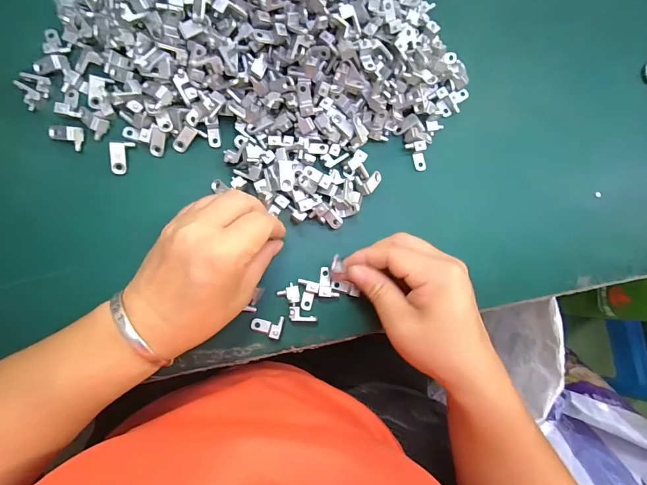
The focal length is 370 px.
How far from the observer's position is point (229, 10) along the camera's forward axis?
26.8 centimetres

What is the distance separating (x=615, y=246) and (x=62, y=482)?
43.9cm

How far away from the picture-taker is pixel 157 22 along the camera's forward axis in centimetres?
26.7

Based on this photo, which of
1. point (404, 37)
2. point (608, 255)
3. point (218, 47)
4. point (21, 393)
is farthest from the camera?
point (608, 255)

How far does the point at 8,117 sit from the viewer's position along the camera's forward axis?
26.8 cm

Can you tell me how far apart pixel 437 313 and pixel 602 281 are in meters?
0.206

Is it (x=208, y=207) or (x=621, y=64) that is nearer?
(x=208, y=207)

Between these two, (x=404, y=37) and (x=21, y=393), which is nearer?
(x=21, y=393)

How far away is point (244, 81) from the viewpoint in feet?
0.911

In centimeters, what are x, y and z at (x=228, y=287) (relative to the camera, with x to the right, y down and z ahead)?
(-5.7, 2.7, 22.2)

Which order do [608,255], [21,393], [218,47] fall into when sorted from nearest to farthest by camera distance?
1. [21,393]
2. [218,47]
3. [608,255]

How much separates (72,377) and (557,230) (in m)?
0.394

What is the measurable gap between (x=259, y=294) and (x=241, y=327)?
0.029 meters

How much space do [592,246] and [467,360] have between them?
203 mm

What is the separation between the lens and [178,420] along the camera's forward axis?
0.768 feet

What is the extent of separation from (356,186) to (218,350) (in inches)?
6.57

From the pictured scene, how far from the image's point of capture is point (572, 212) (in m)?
0.342

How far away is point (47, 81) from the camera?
0.884ft

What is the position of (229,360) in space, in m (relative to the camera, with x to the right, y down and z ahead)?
(-0.073, 0.091, 0.286)

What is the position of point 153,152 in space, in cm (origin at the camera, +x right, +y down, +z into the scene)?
(-13.0, -6.9, 28.4)

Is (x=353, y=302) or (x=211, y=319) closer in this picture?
(x=211, y=319)

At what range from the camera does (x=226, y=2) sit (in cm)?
26.1

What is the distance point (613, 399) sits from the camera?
624 mm
